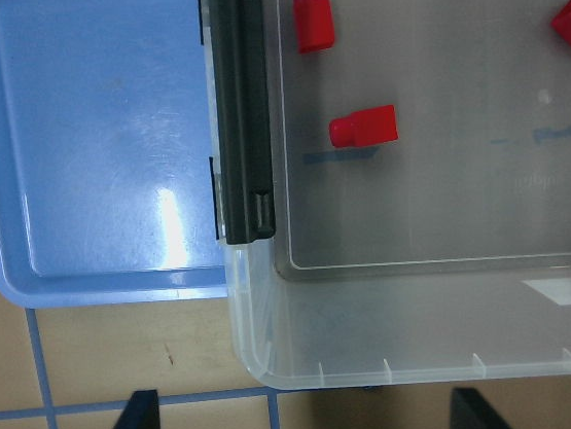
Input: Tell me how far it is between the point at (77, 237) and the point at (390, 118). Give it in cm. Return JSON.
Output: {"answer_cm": 32.4}
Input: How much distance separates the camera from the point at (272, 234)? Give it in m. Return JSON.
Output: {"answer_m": 0.308}
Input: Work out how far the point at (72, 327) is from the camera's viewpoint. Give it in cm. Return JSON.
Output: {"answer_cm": 48.8}
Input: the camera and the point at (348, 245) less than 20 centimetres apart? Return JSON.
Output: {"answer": false}
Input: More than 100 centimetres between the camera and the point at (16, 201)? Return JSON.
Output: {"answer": false}
